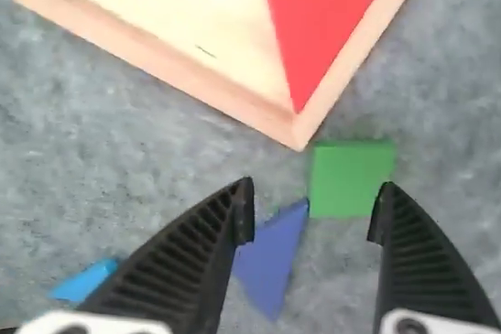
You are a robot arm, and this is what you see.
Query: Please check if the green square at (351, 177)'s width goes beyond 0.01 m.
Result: yes
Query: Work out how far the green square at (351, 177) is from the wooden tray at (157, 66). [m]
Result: around 0.093 m
